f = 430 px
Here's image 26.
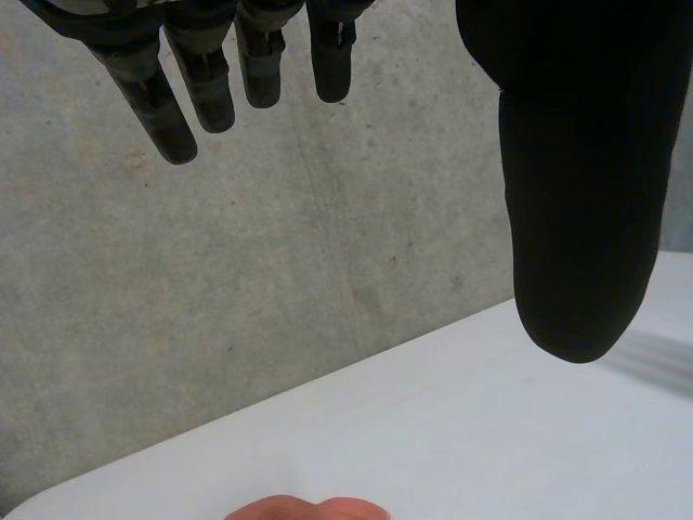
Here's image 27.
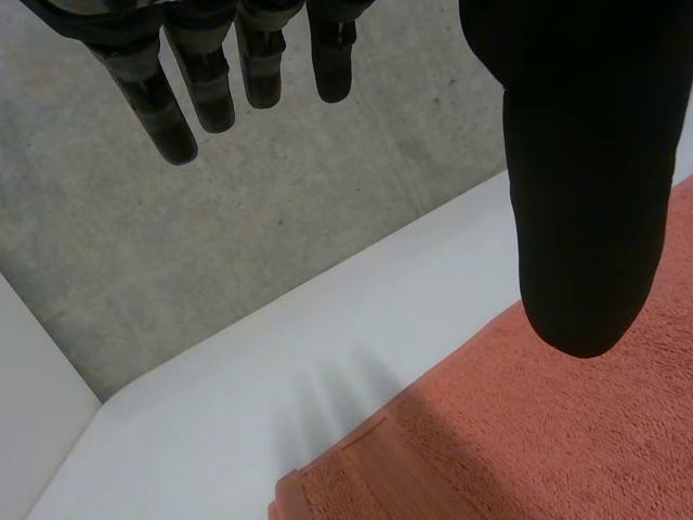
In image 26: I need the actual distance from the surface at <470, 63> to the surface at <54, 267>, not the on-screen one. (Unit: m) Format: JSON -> {"value_m": 0.744}
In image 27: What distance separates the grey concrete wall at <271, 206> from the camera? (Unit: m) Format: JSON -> {"value_m": 0.638}
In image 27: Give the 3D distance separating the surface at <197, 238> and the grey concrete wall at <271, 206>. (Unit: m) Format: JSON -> {"value_m": 0.117}
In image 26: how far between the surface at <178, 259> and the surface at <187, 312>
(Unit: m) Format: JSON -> {"value_m": 0.082}
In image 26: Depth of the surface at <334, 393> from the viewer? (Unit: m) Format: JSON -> {"value_m": 0.651}
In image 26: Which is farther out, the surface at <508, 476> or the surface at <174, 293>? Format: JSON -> {"value": "surface at <174, 293>"}
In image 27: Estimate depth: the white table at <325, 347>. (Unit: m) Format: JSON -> {"value_m": 0.413}
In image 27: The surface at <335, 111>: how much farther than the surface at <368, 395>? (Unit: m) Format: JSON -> {"value_m": 0.332}
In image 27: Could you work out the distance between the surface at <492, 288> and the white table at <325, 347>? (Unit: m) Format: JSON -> {"value_m": 0.165}
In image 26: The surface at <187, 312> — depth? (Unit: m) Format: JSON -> {"value_m": 0.646}
